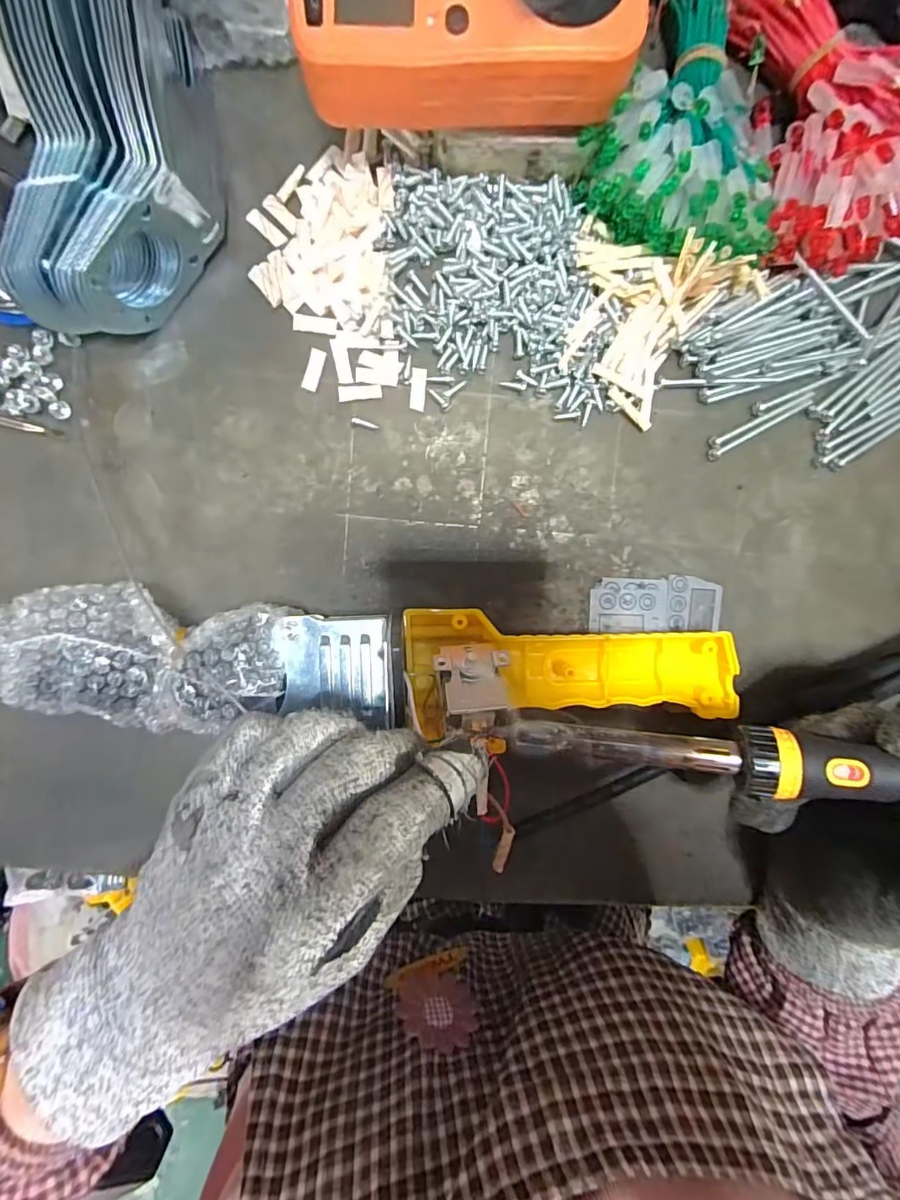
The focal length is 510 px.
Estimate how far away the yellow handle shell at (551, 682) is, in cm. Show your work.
Edge pixels: (405, 674), (740, 674)
Physical span ~ 17.0 cm
Span in pixels = 740 - 405 = 335 px
Distance = focal length * physical span / span in pixels = 510 * 17.0 / 335 = 25.9 cm
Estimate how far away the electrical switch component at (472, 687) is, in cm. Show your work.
Edge pixels: (472, 644), (472, 730)
Physical span ~ 4.0 cm
Span in pixels = 730 - 644 = 86 px
Distance = focal length * physical span / span in pixels = 510 * 4.0 / 86 = 23.7 cm
